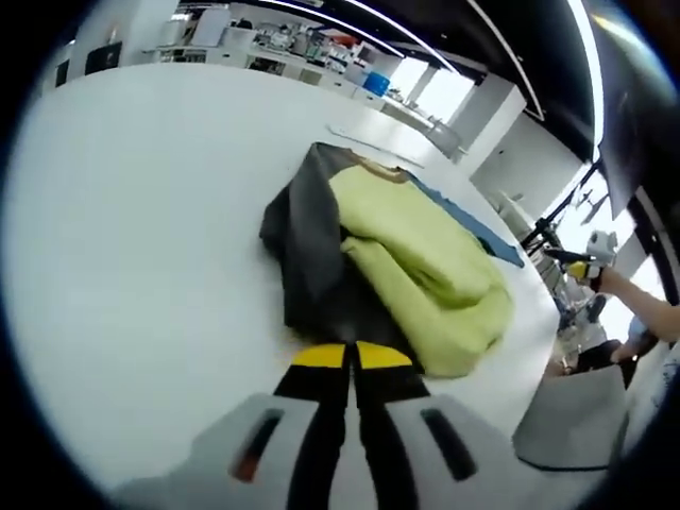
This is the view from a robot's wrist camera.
> Tell which is farther away: point (350, 395) or point (345, 85).
point (345, 85)
> Depth of point (466, 88) from the viewer (metres)?
3.998
> Between point (201, 305) and point (210, 156), what's closest to the camera?
point (201, 305)
> Point (379, 78) — depth (metres)?
2.061
> Looking at this photo, what's the depth of point (337, 281) (metres)?
0.152
> Can you estimate how far point (210, 156) is from point (345, 85) (metres)?
2.308
